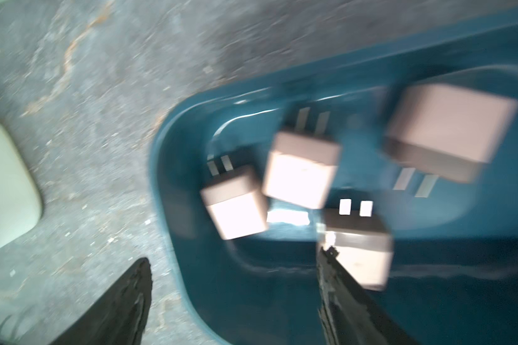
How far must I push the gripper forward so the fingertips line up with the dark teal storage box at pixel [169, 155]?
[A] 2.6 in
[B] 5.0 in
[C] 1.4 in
A
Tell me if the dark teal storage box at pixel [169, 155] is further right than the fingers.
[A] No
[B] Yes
A
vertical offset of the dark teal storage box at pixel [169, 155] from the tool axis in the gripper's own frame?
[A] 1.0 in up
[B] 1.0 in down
A
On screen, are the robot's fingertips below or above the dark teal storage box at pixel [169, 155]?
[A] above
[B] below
B
